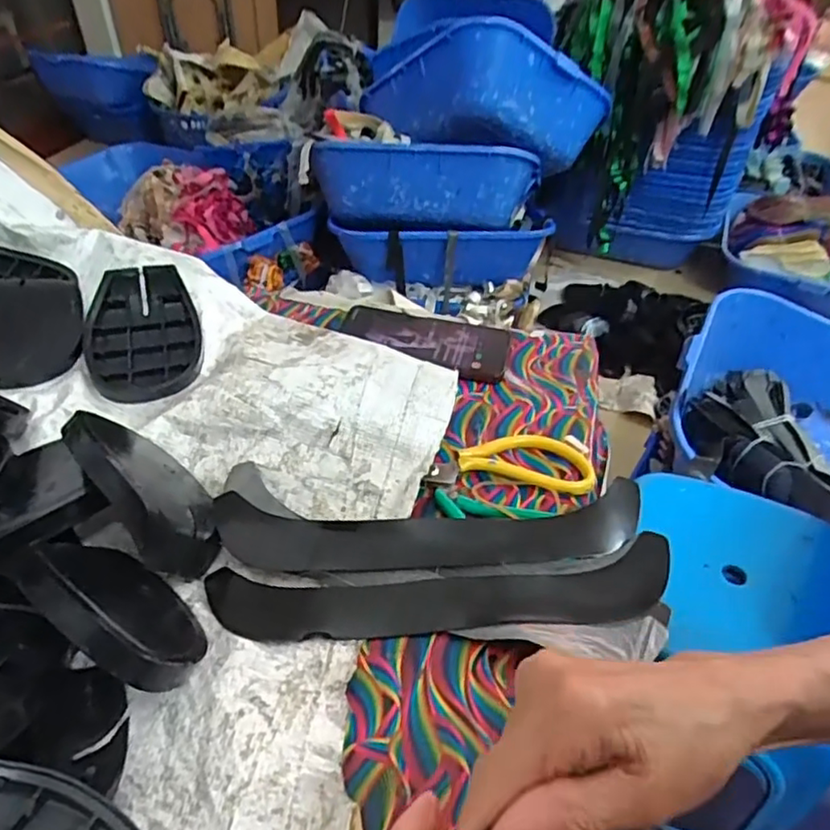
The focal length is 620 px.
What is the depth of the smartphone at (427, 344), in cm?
58.7
